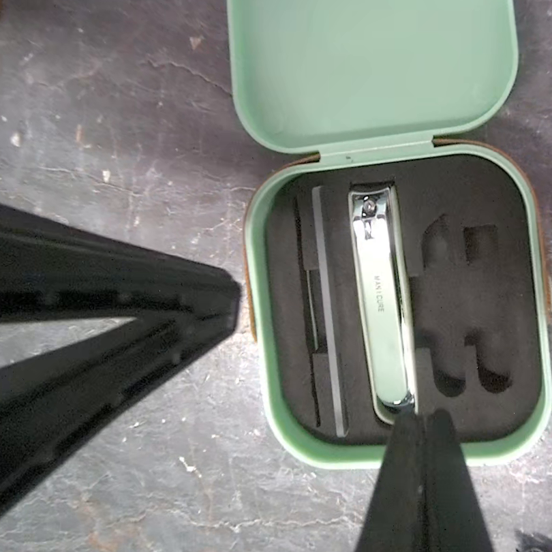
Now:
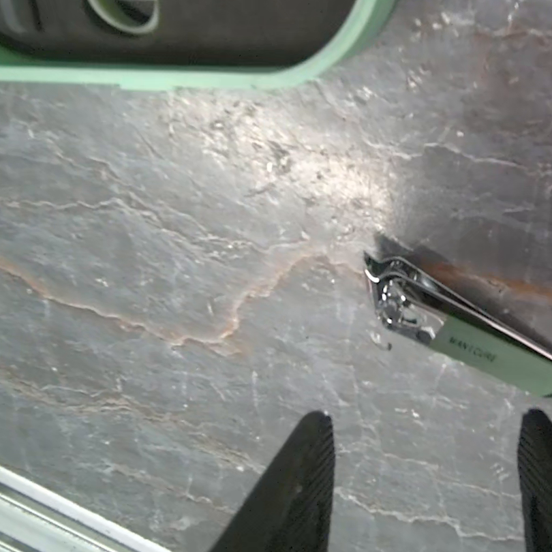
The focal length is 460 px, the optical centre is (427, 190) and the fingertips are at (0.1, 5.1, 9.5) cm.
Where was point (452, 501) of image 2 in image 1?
out of view
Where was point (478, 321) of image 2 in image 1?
out of view
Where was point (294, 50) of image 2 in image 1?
[495, 433]
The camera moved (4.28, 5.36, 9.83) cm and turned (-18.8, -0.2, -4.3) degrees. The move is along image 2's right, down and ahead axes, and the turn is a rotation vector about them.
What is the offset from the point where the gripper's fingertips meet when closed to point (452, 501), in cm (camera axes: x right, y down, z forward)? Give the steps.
Match in image 1: out of view, so can't triangulate
Depth by eye ≈ 14.3 cm
Right of the camera ≈ 0.8 cm
Down from the camera ≈ 9.1 cm
From the fingertips = (right, down, depth) − fingertips = (0.8, 9.1, 14.3) − (0.1, 5.1, 9.5) = (0.7, 4.0, 4.8) cm
Is that point where the fingertips would close? no
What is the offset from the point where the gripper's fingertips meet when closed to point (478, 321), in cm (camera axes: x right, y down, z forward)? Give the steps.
Match in image 1: out of view, so can't triangulate
Depth by eye ≈ 11.9 cm
Right of the camera ≈ 1.3 cm
Down from the camera ≈ 3.2 cm
From the fingertips = (right, down, depth) − fingertips = (1.3, 3.2, 11.9) − (0.1, 5.1, 9.5) = (1.2, -1.9, 2.4) cm
Is that point where the fingertips would close? no
